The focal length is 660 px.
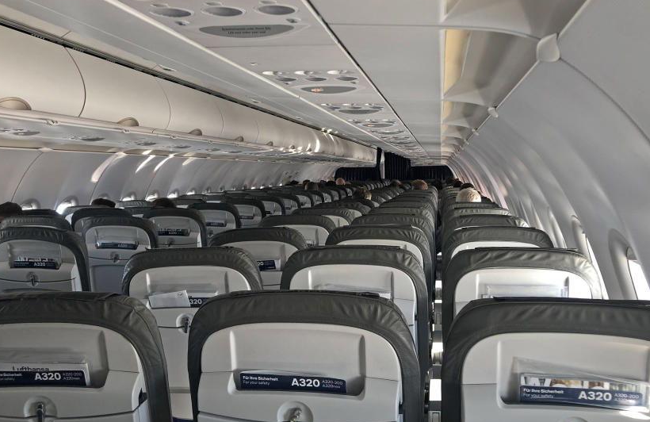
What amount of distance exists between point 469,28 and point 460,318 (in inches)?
90.0

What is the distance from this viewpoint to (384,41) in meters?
4.54

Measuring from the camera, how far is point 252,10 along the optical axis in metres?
3.84

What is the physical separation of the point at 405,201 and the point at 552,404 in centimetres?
919

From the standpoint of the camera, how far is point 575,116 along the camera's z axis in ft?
14.2

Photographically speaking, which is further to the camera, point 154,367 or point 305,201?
point 305,201

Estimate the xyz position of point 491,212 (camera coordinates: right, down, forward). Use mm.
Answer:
(2187, 16, 8630)

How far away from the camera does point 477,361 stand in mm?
2144

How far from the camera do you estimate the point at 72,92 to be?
6376 mm

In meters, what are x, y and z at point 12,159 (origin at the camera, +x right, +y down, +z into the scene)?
(-5.19, -0.86, 11.20)

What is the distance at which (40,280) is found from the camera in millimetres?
5532

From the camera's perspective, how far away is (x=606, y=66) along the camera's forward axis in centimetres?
308

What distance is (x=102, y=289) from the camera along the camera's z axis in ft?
22.4

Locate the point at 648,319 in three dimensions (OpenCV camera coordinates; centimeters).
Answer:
(101, 34, 203)

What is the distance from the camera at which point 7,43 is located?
541cm

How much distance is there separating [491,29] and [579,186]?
267 centimetres

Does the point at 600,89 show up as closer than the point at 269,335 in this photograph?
No

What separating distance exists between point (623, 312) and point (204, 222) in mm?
6280

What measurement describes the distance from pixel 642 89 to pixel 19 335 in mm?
2722

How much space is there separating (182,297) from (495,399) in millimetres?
2136

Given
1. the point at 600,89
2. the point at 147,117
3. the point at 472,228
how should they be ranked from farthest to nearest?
the point at 147,117
the point at 472,228
the point at 600,89

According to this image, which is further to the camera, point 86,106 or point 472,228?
point 86,106

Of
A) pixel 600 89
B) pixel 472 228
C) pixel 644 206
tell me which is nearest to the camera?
pixel 600 89
